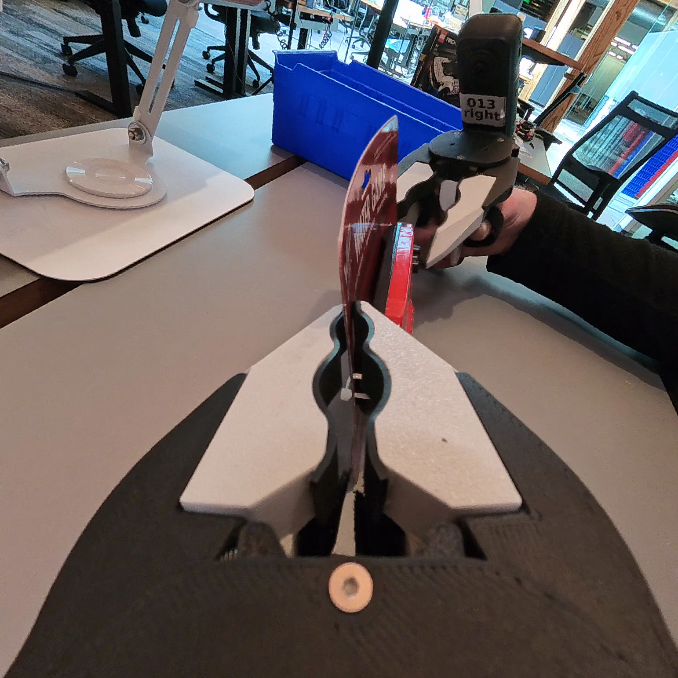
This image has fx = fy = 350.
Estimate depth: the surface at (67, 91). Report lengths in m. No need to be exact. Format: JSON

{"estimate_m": 2.12}

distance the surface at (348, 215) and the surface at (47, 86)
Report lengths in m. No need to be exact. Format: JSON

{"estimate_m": 2.91}

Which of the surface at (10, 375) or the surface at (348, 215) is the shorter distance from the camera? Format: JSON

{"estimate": "surface at (348, 215)"}

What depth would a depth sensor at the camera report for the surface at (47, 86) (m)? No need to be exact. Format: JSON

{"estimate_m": 2.09}

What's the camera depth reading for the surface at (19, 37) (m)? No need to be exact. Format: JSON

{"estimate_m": 2.44}

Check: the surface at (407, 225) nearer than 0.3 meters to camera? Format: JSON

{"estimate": true}

